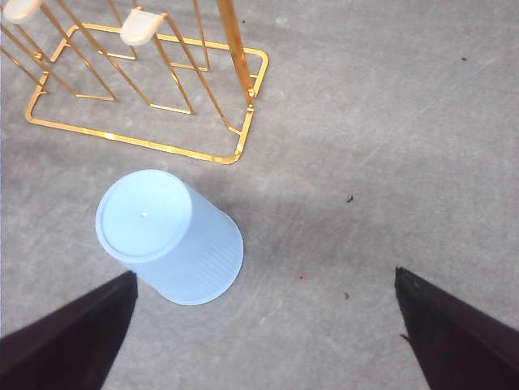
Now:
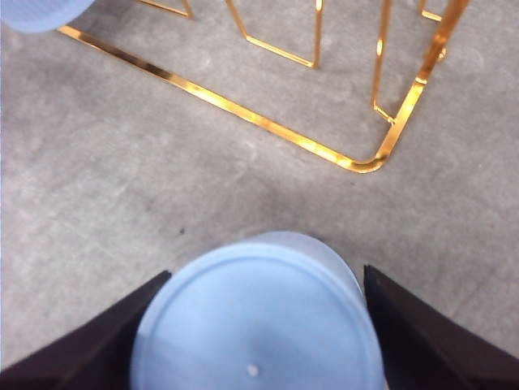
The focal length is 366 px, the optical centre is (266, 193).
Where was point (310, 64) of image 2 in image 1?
[189, 112]
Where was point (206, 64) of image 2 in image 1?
[129, 124]
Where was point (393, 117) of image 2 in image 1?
[240, 131]
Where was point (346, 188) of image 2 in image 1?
[222, 174]
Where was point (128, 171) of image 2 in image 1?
[89, 194]
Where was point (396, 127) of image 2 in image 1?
[242, 136]
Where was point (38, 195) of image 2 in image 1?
[32, 222]
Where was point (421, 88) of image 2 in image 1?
[251, 113]
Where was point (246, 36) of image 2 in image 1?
[150, 104]
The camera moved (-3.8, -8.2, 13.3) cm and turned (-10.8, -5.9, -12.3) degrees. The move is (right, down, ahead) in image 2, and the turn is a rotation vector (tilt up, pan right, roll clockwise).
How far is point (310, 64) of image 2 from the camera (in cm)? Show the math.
In image 1: (189, 112)
Lens distortion: small
Without the rotation = (189, 112) rotated by (10.8, 5.9, 12.3) degrees = (251, 26)
Shift in x = 251 − 310 = -59 px
Pixels from centre = 251 − 266 = -15 px
Depth = (focal length × move right − pixels from centre × move ahead) / shift = (366 × (-3.8) − (-15) × 13.3) / (-59) = (-1390.8 − (-199.5)) / (-59) = -1191.3 / (-59) = 20.2 cm
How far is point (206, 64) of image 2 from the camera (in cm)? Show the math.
In image 1: (129, 124)
Lens distortion: small
Without the rotation = (129, 124) rotated by (10.8, 5.9, 12.3) degrees = (189, 28)
Shift in y = 28 − 64 = -36 px
Pixels from centre = 28 − 193 = -165 px
Depth = (focal length × move down − pixels from centre × move ahead) / shift = (366 × (-8.2) − (-165) × 13.3) / (-36) = (-3001.2 − (-2194.5)) / (-36) = -806.7 / (-36) = 22.4 cm
